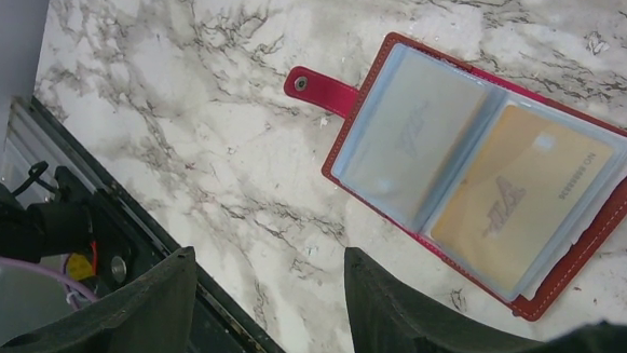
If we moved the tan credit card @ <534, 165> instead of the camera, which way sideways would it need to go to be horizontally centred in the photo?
left
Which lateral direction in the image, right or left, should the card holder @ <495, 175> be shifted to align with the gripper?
left
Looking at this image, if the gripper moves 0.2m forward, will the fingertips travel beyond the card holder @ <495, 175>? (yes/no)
yes
